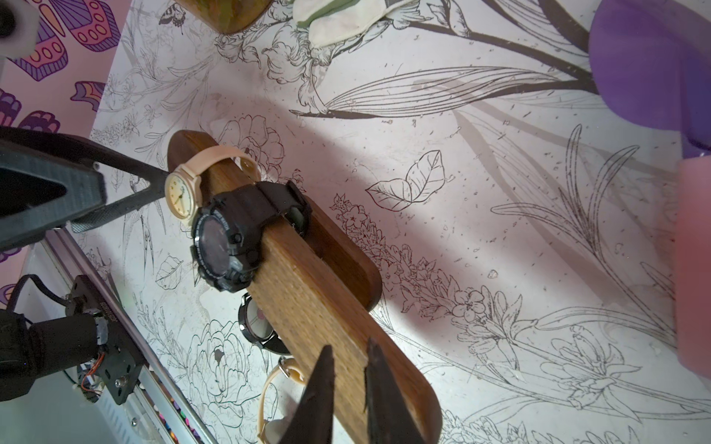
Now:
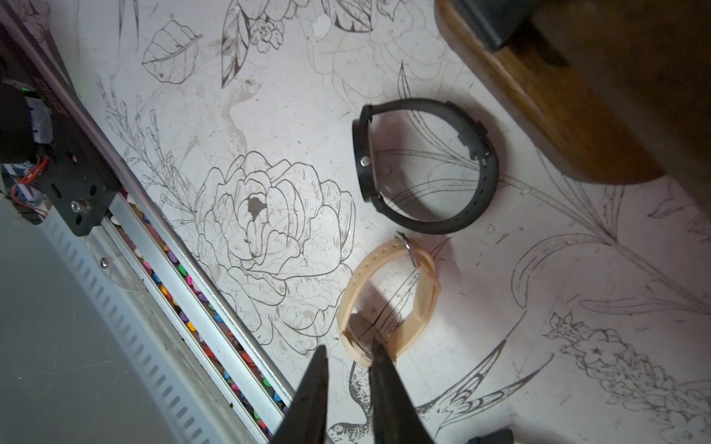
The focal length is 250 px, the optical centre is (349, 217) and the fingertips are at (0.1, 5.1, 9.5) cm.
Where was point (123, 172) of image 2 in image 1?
[146, 350]
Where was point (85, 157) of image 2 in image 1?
[124, 346]
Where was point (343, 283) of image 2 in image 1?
[272, 397]
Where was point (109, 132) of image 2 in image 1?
[139, 325]
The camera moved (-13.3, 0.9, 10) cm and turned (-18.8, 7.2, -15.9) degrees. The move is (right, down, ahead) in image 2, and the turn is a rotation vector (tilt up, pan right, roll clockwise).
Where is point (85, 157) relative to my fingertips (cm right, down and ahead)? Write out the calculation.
Match in image 1: (124, 346)
Lens distortion: small, but non-square pixels can throw off triangulation
Estimated depth ~ 20.9 cm
Right of the camera ~ -22.1 cm
Down from the camera ~ -4.7 cm
From the fingertips = (right, down, depth) - fingertips = (-22.1, -4.7, 20.9) - (0.1, 5.1, 9.5) = (-22.2, -9.8, 11.4) cm
Would closing now pinch that exact spot? no
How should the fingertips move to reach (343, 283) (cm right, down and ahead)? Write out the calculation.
Match in image 1: (272, 397)
Lens distortion: small
With the camera's turn undone = (272, 397) rotated by (18.8, -7.2, 15.9) degrees = (218, 272)
Disparity in x = 218 - 343 = -125 px
Pixels from centre = 218 - 349 = -131 px
Depth = (focal length * move right - pixels from centre * move ahead) / disparity = (250 * (-13.3) - (-131) * 10) / (-125) = (-3325 - (-1310)) / (-125) = -2015 / (-125) = 16.1 cm
Right of the camera ~ -0.4 cm
Down from the camera ~ 4.0 cm
From the fingertips = (right, down, depth) - fingertips = (-0.4, 4.0, 16.1) - (0.1, 5.1, 9.5) = (-0.5, -1.1, 6.6) cm
Would closing now pinch that exact spot? no
